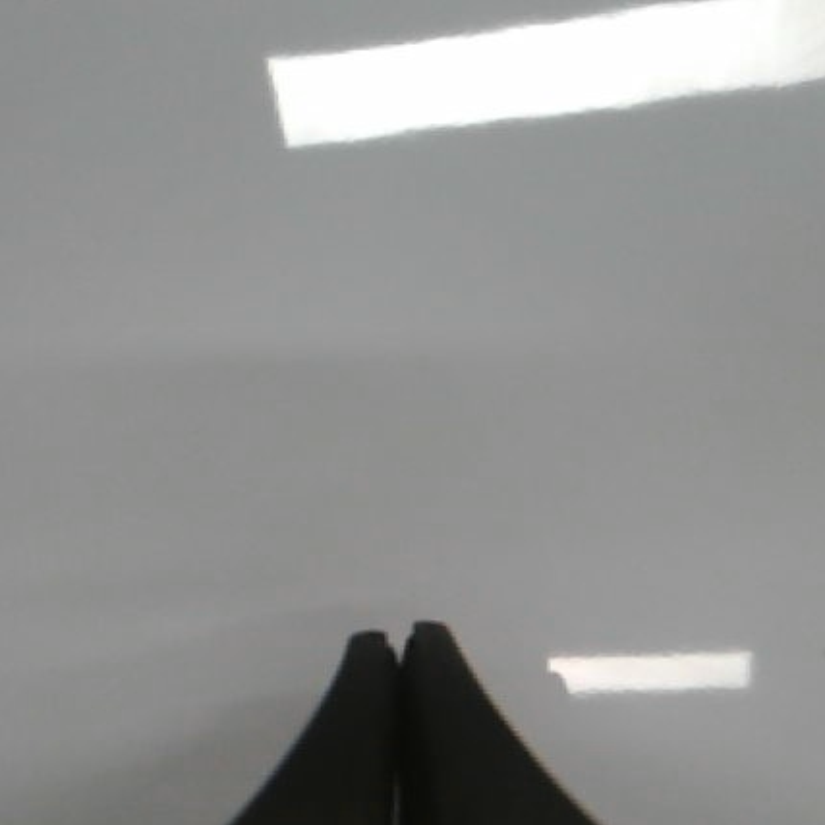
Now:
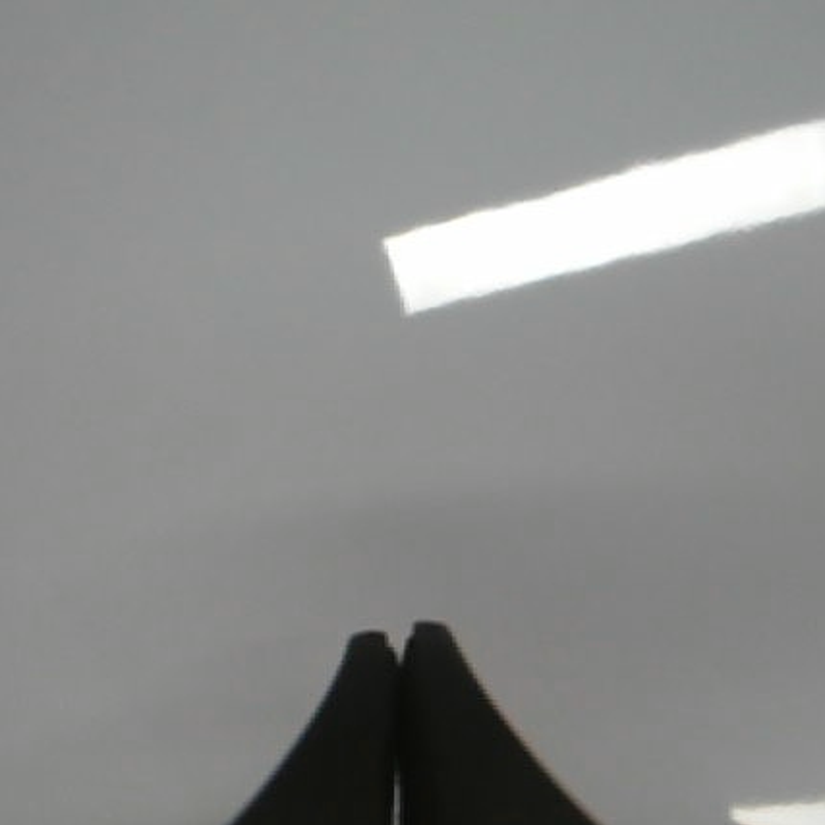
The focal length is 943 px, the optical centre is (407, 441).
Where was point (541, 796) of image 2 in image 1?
on the gripper
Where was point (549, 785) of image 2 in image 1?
on the gripper
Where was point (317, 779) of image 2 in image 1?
on the gripper
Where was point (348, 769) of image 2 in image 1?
on the gripper
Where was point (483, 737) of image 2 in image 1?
on the gripper
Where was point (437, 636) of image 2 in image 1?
on the gripper
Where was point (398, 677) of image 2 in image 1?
on the gripper
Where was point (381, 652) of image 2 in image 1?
on the gripper
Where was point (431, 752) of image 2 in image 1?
on the gripper
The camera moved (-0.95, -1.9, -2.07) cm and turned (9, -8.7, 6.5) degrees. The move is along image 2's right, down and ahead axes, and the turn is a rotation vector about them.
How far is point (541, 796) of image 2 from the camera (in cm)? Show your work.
Match in image 1: it moves with the camera, so can't triangulate
Depth by eye ≈ 7.8 cm
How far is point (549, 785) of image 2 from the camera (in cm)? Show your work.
Match in image 1: it moves with the camera, so can't triangulate
Depth by eye ≈ 8.0 cm
